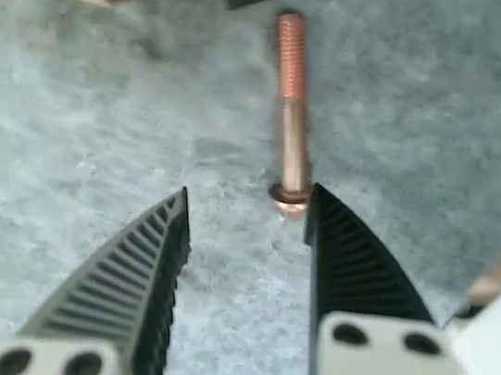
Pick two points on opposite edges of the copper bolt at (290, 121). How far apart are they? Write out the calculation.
Real size ≈ 8.5 cm
Edge pixels: (290, 12), (290, 212)
Apparent size = 212 - 12 = 200 px
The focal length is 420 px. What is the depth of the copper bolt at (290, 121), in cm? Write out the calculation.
Distance from the camera = focal length * real size / apparent size = 420 * 8.5 / 200 = 17.9 cm
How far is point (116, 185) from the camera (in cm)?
19.7
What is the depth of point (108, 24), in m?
0.169
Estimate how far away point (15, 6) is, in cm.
16.9
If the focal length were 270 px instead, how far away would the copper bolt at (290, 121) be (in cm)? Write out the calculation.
Distance from the camera = focal length * real size / apparent size = 270 * 8.5 / 200 = 11.5 cm
